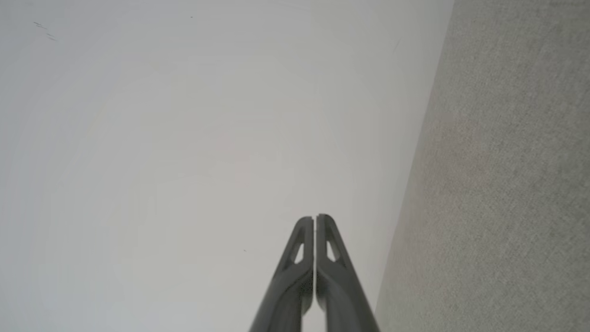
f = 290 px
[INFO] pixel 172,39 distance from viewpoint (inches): 19
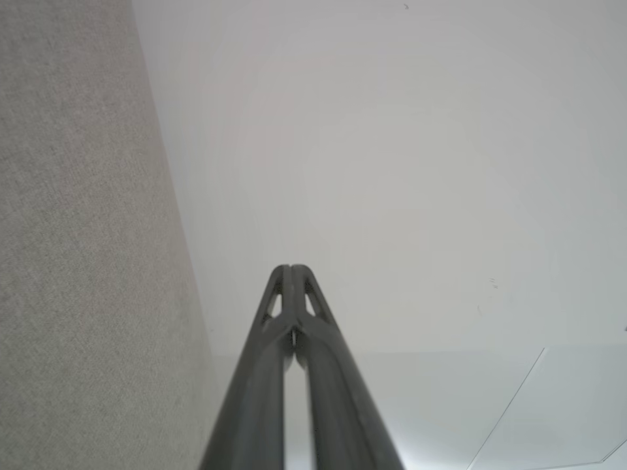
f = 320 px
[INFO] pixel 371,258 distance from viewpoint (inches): 25
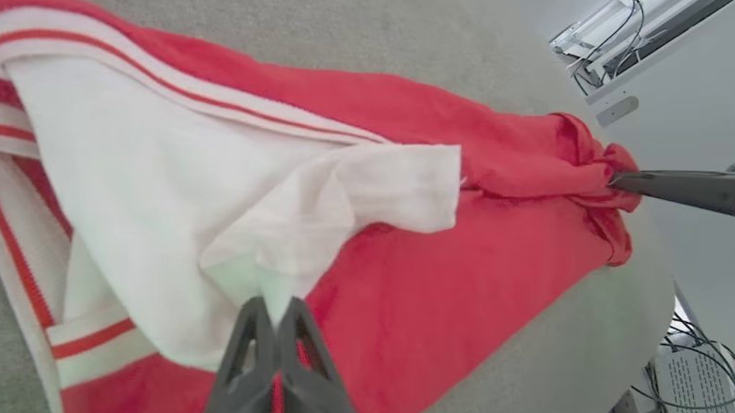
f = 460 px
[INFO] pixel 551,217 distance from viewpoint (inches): 14
